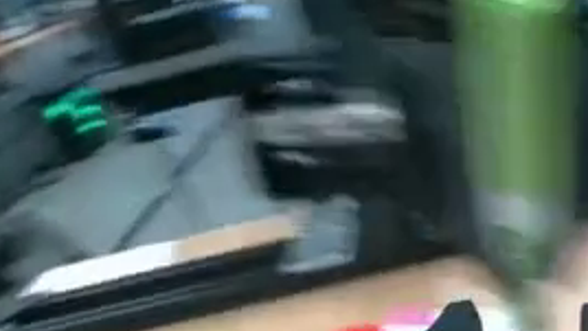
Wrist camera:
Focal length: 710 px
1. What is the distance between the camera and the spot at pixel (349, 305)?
The camera is 54.1 cm from the spot at pixel (349, 305).
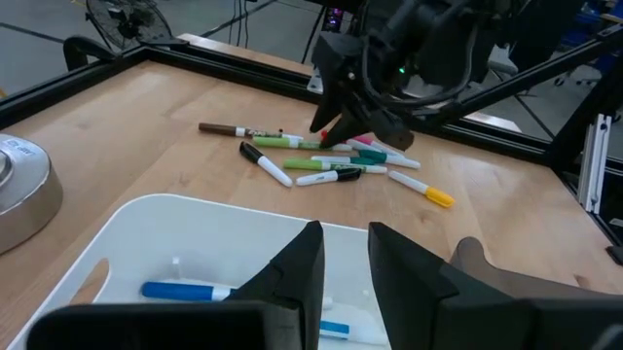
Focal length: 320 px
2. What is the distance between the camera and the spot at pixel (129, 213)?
The camera is 18.5 cm from the spot at pixel (129, 213).
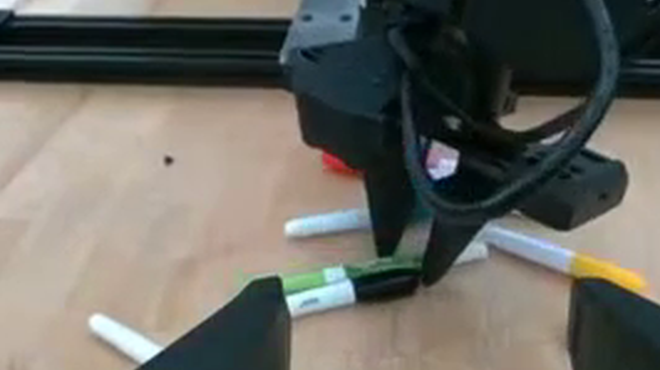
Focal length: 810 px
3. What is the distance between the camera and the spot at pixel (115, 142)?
The camera is 54.3 cm from the spot at pixel (115, 142).
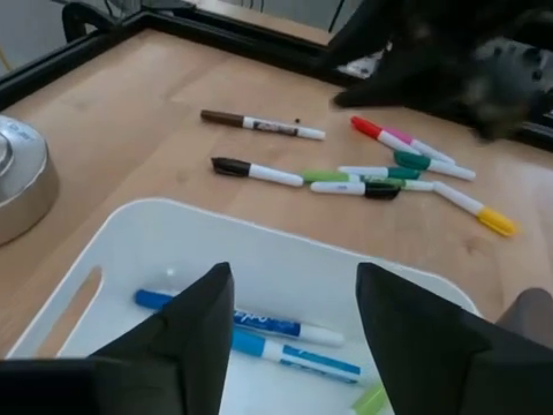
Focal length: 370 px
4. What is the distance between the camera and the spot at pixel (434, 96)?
The camera is 26.4 cm from the spot at pixel (434, 96).
